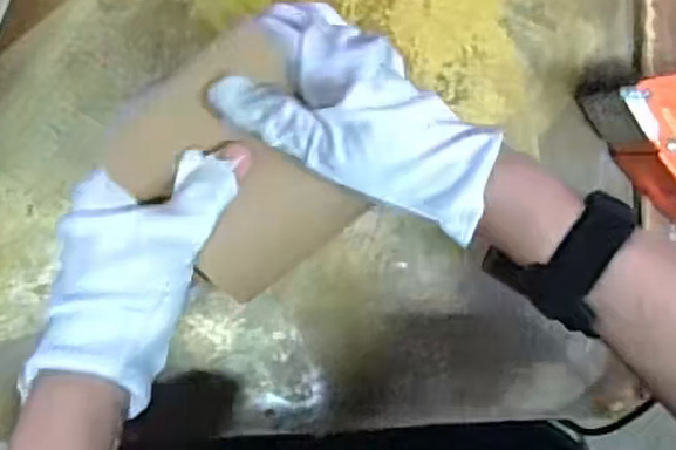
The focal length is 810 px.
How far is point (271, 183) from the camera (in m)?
0.392
